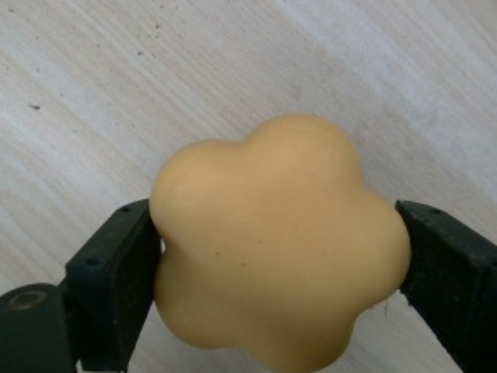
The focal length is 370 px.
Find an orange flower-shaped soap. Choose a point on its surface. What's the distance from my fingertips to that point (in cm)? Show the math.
Where the fingertips would meet: pixel (272, 221), depth ≈ 11.2 cm
Orange flower-shaped soap: pixel (286, 240), depth ≈ 7.6 cm
Ahead = object depth - fingertip depth = 7.6 - 11.2 = -3.6 cm
Right of the fingertips ≈ 0.0 cm
Down from the fingertips ≈ 0.2 cm
Total distance = √(ahead² + right² + down²) = √((-3.6)² + 0.0² + 0.2²) = 3.6 cm
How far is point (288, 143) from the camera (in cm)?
7.8
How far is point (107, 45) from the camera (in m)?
0.138
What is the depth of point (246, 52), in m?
0.137
